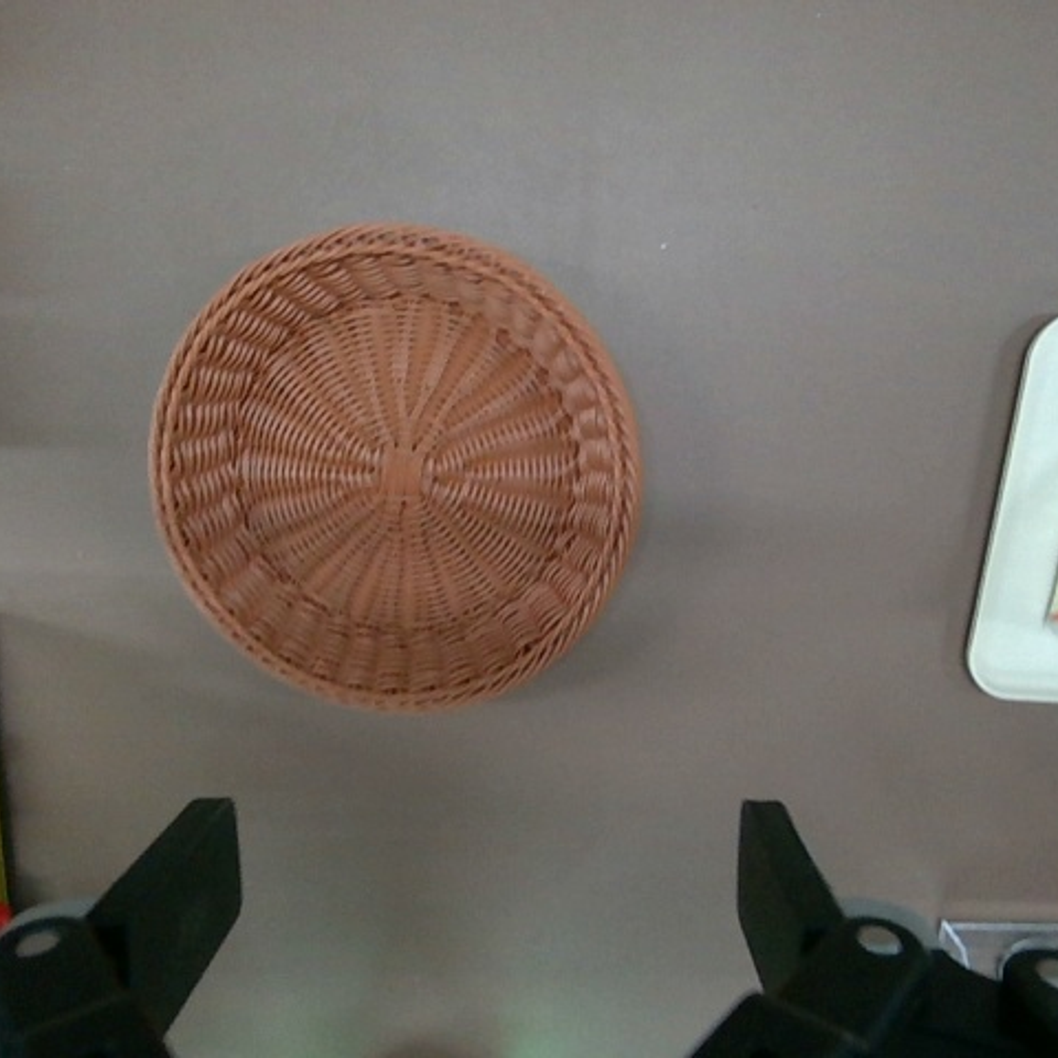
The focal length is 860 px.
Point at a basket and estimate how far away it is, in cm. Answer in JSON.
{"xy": [400, 463], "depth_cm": 54.5}
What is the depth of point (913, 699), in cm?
60.7
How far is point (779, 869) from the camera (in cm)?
12.2
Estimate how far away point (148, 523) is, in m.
0.569
